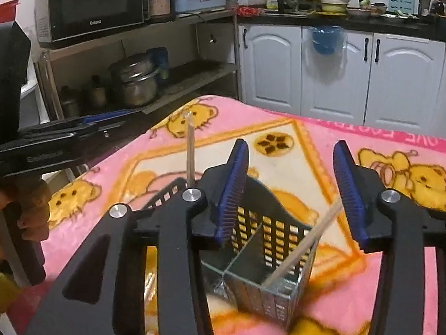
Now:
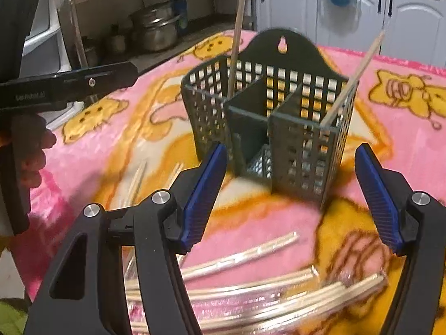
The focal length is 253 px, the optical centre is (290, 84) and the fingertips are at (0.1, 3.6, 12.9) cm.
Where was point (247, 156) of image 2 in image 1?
[213, 275]
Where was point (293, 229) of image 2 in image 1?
out of view
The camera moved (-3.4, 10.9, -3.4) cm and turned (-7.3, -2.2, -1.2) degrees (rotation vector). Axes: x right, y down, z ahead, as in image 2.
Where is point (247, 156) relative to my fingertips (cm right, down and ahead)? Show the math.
In image 1: (213, 275)
Lens distortion: too large to triangulate
Depth ≈ 27.3 cm
Right of the camera ≈ -4.8 cm
Down from the camera ≈ 8.0 cm
Offset = (right, down, depth) - fingertips = (-4.8, 8.0, 27.3) - (0.1, 3.6, 12.9) = (-4.9, 4.4, 14.4) cm
If I closed now, would that point be between the fingertips? no
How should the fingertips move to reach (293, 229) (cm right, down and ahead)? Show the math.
In image 1: out of view, so can't triangulate
Depth ≈ 22.3 cm
Right of the camera ≈ 0.3 cm
Down from the camera ≈ 14.4 cm
Offset = (right, down, depth) - fingertips = (0.3, 14.4, 22.3) - (0.1, 3.6, 12.9) = (0.2, 10.8, 9.4) cm
If I closed now, would that point be between the fingertips? no
